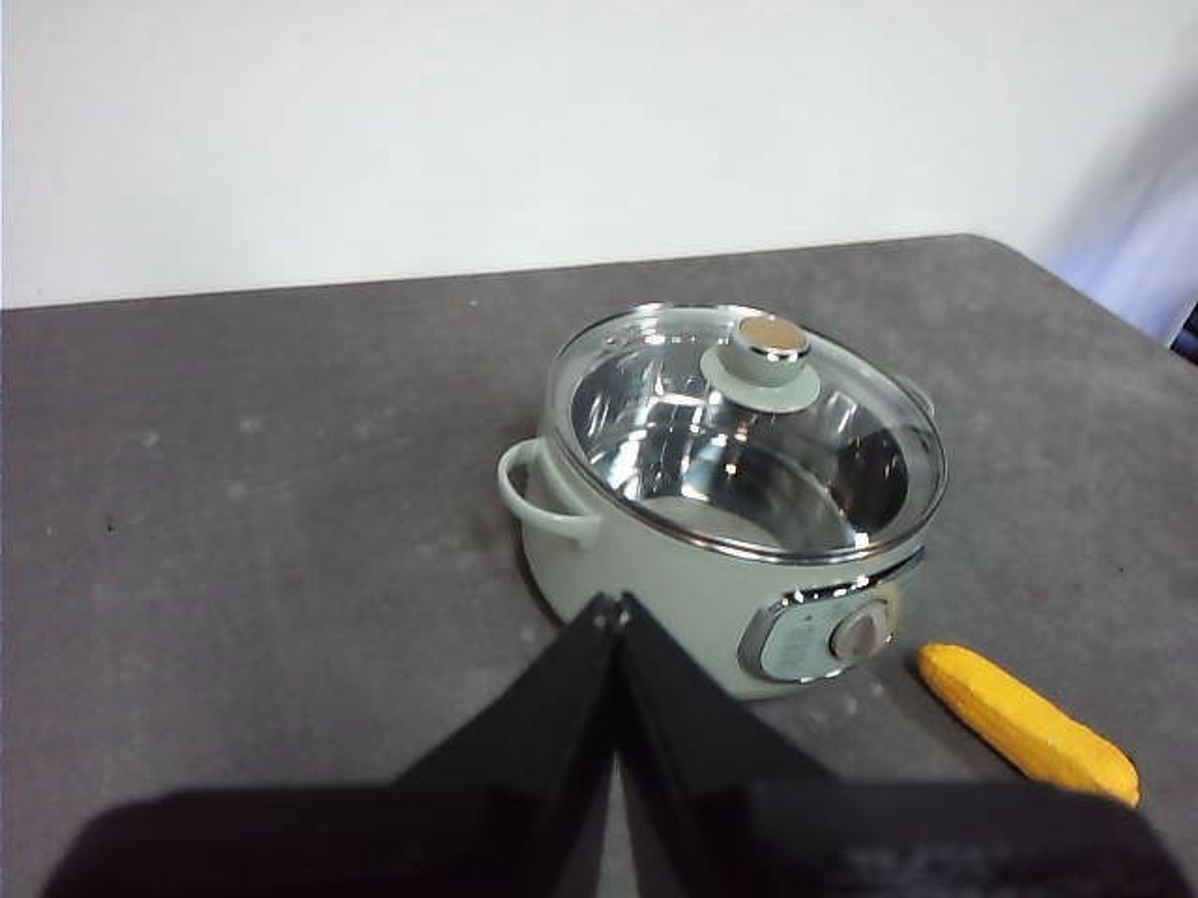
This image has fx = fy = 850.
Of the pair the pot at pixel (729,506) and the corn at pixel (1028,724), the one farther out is the pot.
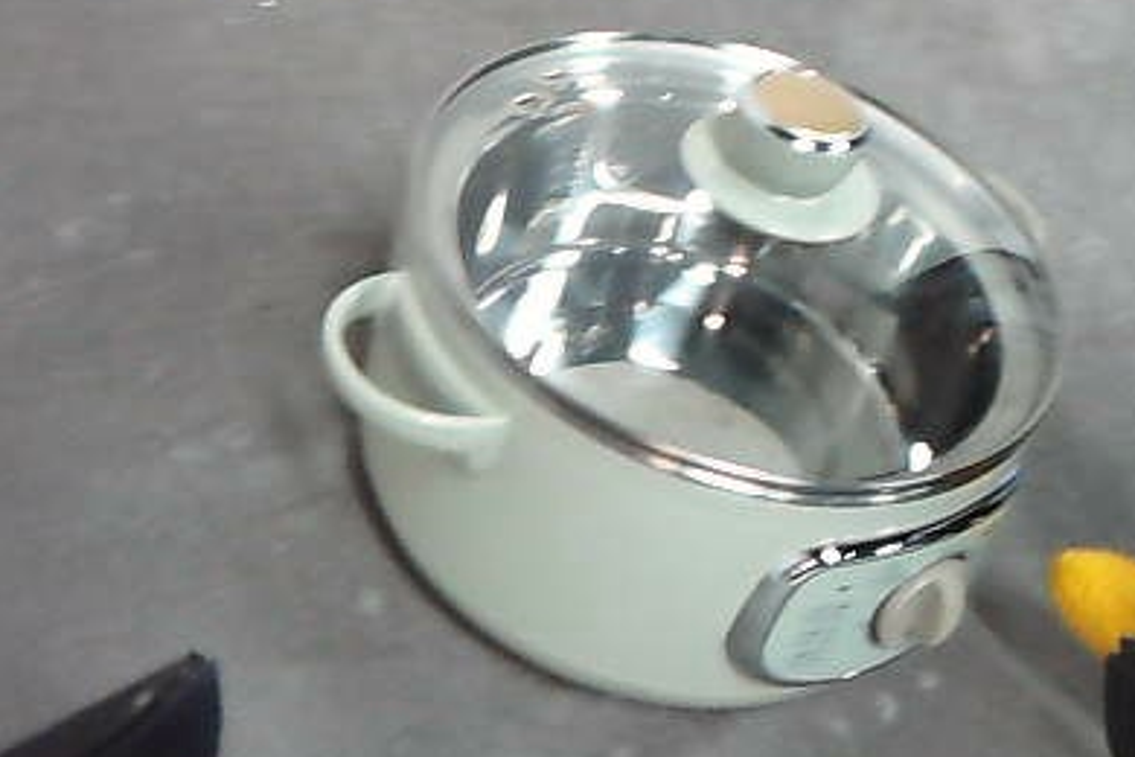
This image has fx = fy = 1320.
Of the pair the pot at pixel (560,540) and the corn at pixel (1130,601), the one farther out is the corn.
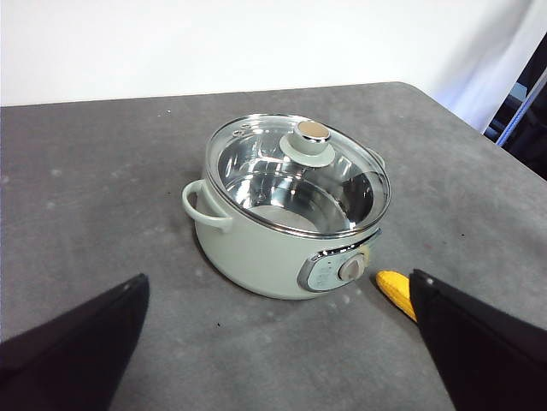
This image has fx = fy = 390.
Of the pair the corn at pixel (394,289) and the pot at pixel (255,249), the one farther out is the corn.
